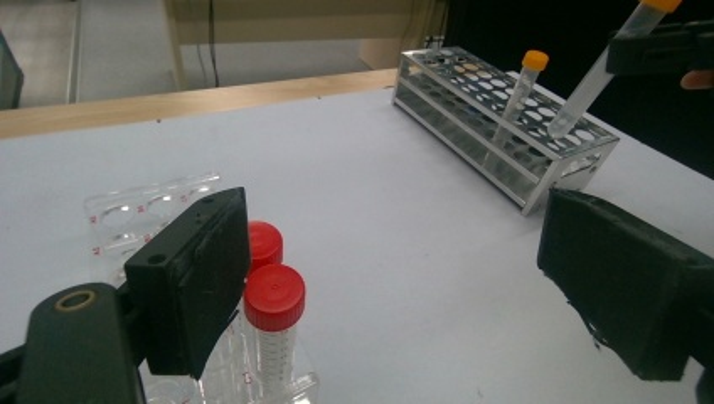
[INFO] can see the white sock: No
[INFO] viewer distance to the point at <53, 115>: 42.3 cm
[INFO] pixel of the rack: <506, 127>
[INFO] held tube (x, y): <585, 90>
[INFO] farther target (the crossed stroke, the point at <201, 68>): Crossed stroke not visible
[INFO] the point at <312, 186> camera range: 36.0 cm
